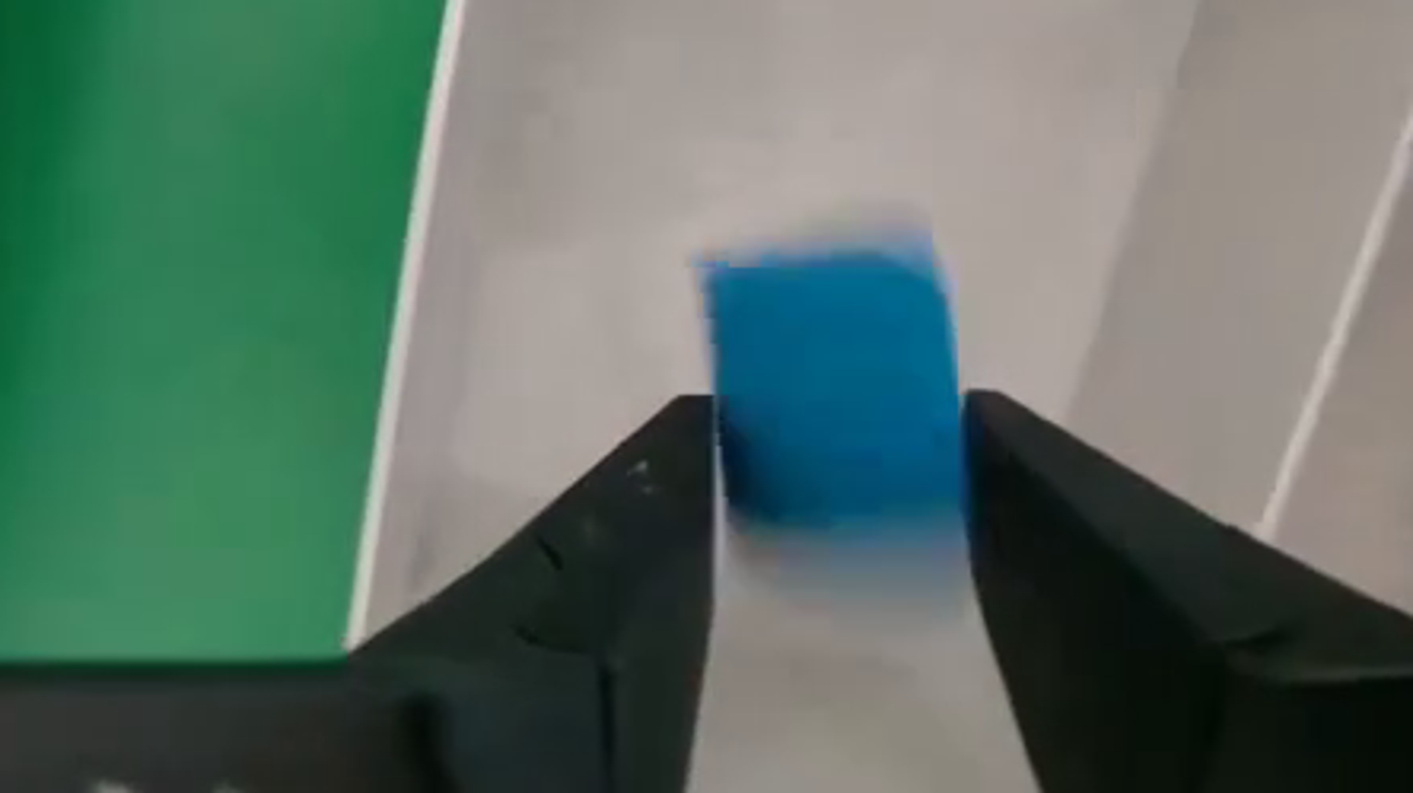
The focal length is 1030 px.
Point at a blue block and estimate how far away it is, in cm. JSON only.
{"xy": [822, 371], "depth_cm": 9.6}
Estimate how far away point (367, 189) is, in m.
0.18
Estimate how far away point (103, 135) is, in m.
0.17
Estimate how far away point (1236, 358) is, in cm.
16.7
